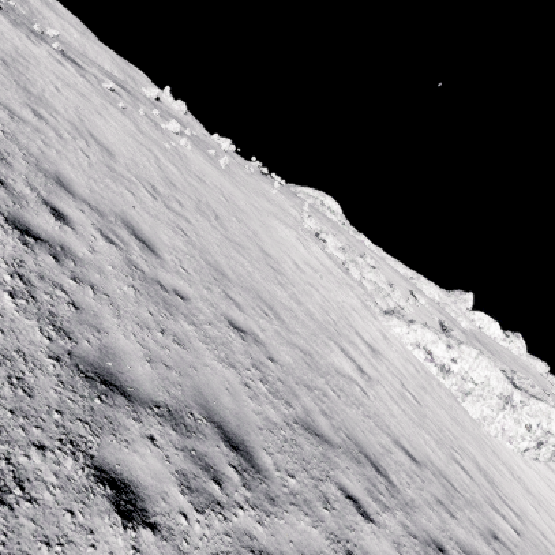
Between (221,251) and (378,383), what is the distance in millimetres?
6033

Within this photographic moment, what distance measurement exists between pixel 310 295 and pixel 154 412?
427 inches

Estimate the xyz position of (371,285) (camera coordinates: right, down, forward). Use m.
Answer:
(4.65, 0.25, 22.61)

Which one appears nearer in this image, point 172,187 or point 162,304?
point 162,304

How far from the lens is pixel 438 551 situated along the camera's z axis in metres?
7.62

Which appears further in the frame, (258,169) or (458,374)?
(258,169)

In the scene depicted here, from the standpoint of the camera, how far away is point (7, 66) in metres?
9.46

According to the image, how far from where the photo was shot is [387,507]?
24.1 ft

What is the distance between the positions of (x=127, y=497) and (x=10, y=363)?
1.36 metres

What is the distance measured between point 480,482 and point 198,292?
10972mm

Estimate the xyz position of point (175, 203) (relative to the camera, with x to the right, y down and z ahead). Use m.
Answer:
(-2.76, -2.01, 11.32)

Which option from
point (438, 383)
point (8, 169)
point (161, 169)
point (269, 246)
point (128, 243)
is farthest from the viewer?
point (438, 383)

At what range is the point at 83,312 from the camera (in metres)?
4.71

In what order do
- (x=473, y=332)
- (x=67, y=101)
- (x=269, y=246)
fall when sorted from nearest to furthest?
(x=67, y=101)
(x=269, y=246)
(x=473, y=332)

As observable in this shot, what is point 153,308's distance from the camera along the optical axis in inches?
240

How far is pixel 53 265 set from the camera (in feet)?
16.2

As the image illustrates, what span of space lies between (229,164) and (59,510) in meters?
20.9

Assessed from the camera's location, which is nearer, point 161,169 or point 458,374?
point 161,169

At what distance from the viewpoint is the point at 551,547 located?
579 inches

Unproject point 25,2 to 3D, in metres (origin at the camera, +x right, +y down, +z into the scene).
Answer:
(-40.53, -44.22, 62.60)

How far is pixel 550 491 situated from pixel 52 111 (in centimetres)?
2441

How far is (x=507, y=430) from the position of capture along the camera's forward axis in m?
20.8

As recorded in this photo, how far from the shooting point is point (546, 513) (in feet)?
58.6
